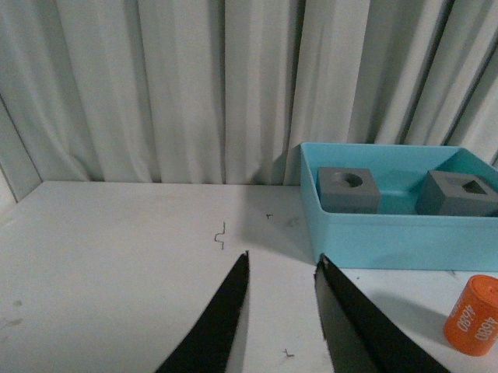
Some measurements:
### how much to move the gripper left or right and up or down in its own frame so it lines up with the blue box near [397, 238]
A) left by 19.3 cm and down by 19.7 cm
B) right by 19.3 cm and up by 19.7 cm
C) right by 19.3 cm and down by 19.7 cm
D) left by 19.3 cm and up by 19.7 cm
C)

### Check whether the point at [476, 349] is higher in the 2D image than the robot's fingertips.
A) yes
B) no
B)

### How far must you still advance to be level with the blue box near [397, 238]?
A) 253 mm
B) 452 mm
A)

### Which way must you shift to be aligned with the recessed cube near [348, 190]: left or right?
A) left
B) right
B)

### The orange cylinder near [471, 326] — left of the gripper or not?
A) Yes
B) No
B)

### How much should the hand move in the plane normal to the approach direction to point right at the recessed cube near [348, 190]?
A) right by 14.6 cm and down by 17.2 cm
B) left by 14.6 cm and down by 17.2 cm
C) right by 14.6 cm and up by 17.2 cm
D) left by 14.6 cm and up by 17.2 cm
A)

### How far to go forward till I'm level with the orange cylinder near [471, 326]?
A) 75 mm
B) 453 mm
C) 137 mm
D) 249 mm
C)

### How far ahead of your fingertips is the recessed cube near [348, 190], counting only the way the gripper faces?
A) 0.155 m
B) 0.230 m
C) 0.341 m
C)

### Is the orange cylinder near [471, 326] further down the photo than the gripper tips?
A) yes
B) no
A)

